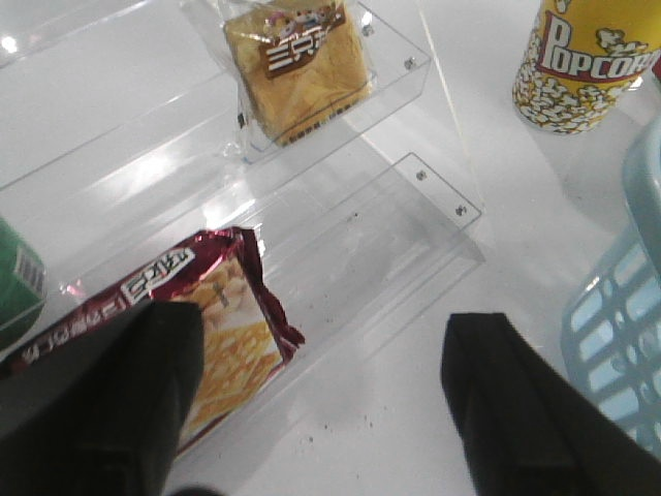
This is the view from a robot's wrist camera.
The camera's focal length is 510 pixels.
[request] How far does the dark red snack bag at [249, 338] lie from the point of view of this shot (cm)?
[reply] 30 cm.
